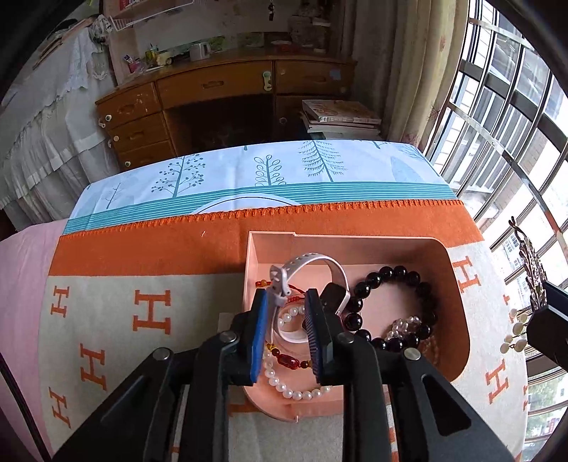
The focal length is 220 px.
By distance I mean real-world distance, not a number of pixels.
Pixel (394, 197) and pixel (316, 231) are 5.1 in apart.
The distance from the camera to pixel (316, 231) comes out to 8.9 in.
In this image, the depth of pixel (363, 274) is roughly 7.7 in.
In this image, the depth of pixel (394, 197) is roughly 10.2 in.
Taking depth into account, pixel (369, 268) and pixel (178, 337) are 7.4 in apart.
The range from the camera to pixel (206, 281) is 7.6 in.
